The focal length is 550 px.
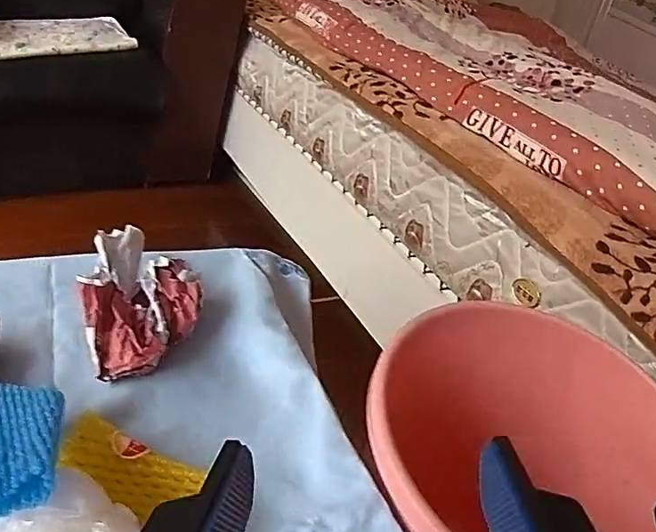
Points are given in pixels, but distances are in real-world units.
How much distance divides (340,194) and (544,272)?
45.6cm

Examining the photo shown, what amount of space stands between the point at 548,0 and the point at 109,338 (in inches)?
110.39

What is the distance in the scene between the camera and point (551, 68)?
0.883m

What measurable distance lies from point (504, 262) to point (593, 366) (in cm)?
35.9

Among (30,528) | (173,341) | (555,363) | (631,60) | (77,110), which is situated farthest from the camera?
(631,60)

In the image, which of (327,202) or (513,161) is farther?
(327,202)

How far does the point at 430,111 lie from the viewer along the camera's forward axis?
2.715 ft

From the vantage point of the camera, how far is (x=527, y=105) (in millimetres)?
735

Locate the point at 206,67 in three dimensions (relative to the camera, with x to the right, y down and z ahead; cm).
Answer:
(-29.9, -48.4, 125.2)

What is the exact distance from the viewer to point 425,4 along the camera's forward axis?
4.647 feet

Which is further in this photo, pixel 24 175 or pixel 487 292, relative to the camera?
pixel 24 175

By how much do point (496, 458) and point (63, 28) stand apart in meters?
1.460

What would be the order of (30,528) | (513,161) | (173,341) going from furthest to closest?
(513,161), (173,341), (30,528)

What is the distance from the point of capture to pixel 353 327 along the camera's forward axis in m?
1.124

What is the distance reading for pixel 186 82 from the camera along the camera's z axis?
4.112 ft

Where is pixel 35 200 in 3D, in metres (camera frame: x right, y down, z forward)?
(-0.727, -0.174, 1.221)

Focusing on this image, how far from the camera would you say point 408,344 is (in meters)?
0.305

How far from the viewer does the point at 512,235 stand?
684mm

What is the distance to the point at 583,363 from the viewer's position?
13.91 inches

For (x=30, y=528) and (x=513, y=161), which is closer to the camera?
(x=30, y=528)

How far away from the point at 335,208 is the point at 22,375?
0.810 meters

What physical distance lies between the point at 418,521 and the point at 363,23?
1.025m

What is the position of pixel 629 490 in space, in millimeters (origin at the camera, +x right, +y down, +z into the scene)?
(211, 156, 320)
